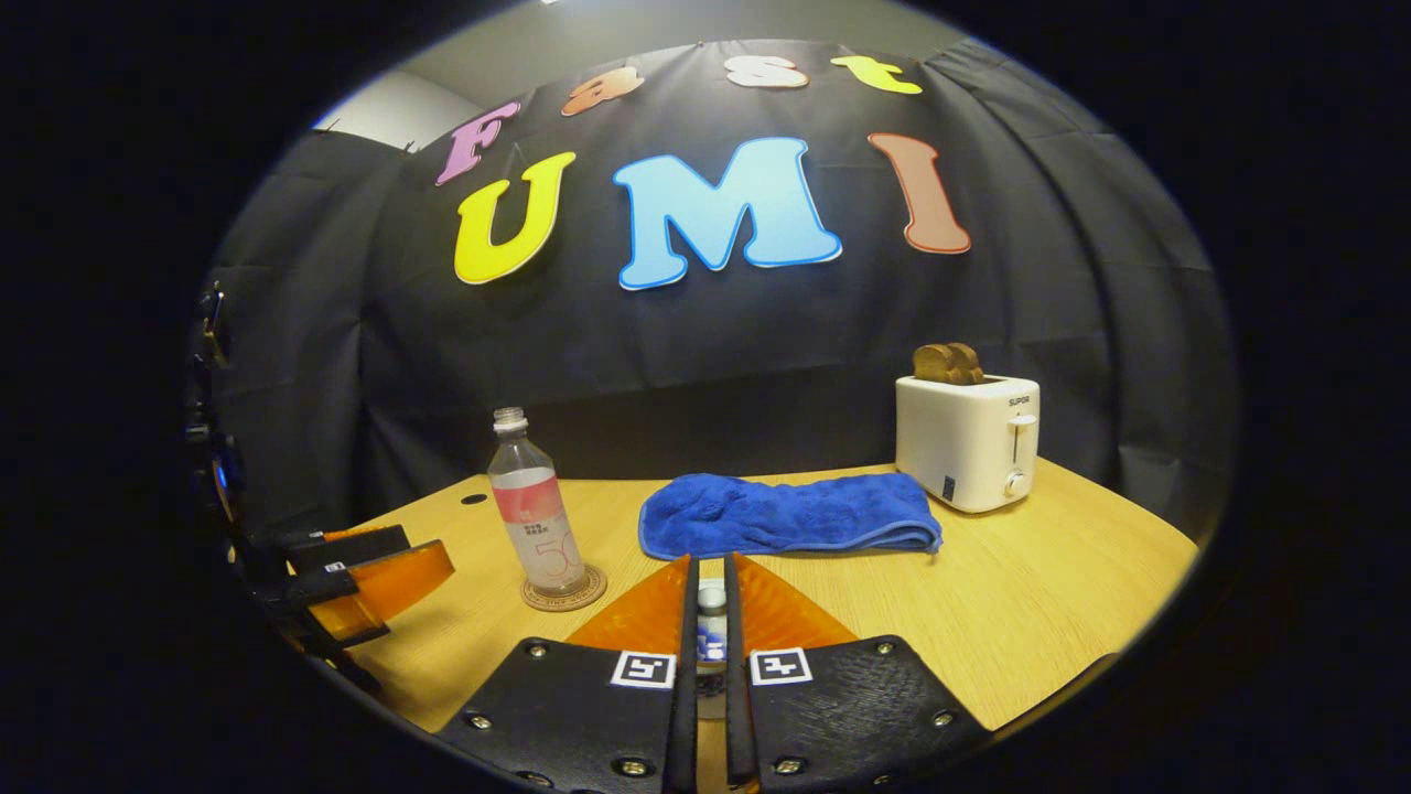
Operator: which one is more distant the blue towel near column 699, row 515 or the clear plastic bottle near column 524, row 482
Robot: The blue towel.
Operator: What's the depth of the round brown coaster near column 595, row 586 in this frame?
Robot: 29.1 cm.
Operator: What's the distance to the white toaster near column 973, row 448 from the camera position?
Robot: 30.9 cm.
